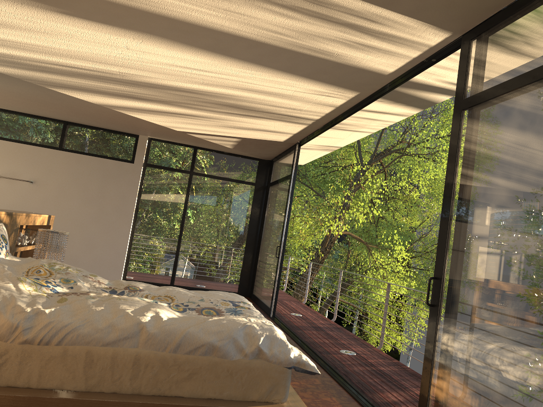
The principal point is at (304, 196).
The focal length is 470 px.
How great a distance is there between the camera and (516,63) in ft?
7.71

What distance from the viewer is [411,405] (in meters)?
3.48

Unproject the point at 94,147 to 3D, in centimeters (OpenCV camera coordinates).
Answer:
(-348, -82, 776)

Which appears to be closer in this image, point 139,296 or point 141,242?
point 139,296

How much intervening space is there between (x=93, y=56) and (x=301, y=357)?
2443 millimetres

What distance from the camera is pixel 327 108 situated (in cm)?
471

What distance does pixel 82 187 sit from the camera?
7604 mm

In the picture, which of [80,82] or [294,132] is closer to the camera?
[80,82]

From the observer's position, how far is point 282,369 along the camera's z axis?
2366 mm

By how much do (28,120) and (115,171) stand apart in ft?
5.07

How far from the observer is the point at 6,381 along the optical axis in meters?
2.04

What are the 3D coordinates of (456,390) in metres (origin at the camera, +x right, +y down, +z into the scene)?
(0.77, 0.98, 2.36)

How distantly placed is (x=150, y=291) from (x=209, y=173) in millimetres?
5178

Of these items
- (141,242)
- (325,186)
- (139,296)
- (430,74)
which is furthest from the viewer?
(325,186)

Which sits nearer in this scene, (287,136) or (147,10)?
(147,10)

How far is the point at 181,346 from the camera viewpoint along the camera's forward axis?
89.1 inches

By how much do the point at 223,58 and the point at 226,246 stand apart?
17.7ft

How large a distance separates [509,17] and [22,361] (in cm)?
289

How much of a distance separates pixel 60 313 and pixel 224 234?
607 cm

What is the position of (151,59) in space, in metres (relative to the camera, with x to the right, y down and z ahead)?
(-1.07, -0.96, 3.29)

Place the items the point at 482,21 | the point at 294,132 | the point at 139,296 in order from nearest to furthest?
the point at 482,21, the point at 139,296, the point at 294,132

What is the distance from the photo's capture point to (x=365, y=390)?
3.69 meters

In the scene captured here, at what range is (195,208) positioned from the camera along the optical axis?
8.17 m
